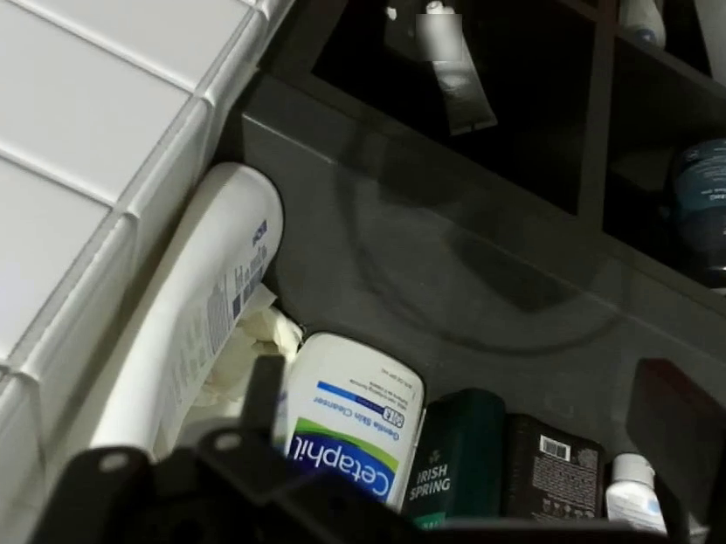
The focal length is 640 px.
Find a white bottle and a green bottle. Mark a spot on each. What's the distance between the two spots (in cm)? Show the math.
White bottle: at (631, 496), depth ~ 45.8 cm
Green bottle: at (459, 452), depth ~ 44.0 cm
Difference across the image ~ 13.1 cm
Depth difference = 45.8 - 44.0 = 1.8 cm
Total distance = sqrt(difference across the image**2 + depth difference**2) = sqrt(13.1**2 + 1.8**2) = 13.2 cm
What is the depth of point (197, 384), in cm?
36.1
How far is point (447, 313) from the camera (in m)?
0.403
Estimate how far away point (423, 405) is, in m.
0.490
